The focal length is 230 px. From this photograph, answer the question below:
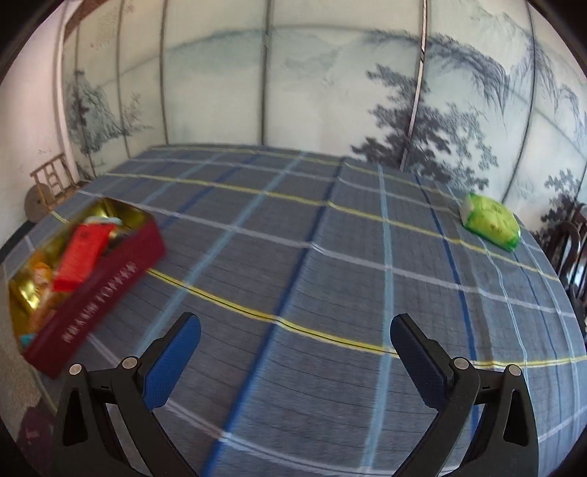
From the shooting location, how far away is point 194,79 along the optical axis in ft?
2.082

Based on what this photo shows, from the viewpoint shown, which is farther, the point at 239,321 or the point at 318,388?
the point at 239,321

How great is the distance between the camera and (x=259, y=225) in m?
0.303

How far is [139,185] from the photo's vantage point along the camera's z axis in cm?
40.4

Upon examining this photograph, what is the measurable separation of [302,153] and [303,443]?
59.8 centimetres

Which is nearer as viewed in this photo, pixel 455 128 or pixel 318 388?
pixel 318 388

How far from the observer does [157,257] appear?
0.237m

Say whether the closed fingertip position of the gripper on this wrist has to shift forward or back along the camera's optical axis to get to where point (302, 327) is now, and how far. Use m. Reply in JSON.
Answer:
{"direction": "forward", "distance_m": 0.061}

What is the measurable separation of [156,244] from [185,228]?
2.57 inches

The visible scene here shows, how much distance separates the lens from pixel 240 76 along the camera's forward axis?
0.607 m

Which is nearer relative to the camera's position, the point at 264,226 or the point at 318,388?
the point at 318,388

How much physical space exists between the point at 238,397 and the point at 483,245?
43.5 cm

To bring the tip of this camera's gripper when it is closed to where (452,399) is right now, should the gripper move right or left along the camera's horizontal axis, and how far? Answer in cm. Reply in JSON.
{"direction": "right", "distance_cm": 4.7}

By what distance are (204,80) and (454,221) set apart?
0.919 metres

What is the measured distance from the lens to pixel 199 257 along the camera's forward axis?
0.250 meters

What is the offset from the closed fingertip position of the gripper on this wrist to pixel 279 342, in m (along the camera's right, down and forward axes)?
(-0.013, 0.042, 0.049)

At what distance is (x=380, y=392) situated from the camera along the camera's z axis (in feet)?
0.473

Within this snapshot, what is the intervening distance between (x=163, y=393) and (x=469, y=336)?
0.268 meters

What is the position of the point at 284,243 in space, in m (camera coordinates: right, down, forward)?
(-0.012, -0.007, 0.277)

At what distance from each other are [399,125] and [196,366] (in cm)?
75.7

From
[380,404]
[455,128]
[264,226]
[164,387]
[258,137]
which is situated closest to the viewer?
[164,387]

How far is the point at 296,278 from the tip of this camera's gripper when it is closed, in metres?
0.105

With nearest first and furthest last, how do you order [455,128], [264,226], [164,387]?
[164,387] < [264,226] < [455,128]

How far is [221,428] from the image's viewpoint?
11.7 cm

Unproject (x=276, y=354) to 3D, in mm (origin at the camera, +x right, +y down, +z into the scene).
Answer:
(-15, 86, 170)

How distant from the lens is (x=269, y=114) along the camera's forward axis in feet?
2.231

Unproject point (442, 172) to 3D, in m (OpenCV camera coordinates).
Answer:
(0.508, -0.261, 0.623)
